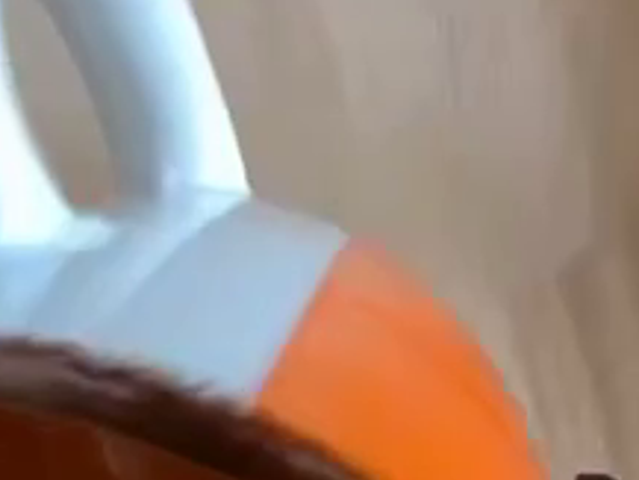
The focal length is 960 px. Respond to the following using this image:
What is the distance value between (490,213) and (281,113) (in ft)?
0.146

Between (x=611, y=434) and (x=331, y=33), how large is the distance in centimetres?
9.9

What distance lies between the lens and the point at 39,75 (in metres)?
0.174

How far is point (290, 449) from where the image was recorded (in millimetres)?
61

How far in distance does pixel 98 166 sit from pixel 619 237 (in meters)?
0.102

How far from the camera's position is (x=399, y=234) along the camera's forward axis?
185 millimetres

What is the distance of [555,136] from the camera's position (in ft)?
0.625

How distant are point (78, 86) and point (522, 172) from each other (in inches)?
3.29

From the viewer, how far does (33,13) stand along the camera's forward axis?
174mm

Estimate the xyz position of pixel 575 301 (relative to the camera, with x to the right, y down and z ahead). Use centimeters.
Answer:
(5.3, 1.3, 19.2)

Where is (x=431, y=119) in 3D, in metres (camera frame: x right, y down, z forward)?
(0.022, -0.023, 0.186)

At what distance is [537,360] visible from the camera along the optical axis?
191 mm

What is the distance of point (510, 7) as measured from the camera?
18.9 cm

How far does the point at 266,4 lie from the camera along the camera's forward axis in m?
0.181

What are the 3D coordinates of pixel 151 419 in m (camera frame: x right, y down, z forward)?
(-0.011, 0.012, 0.062)

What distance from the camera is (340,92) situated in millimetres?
183
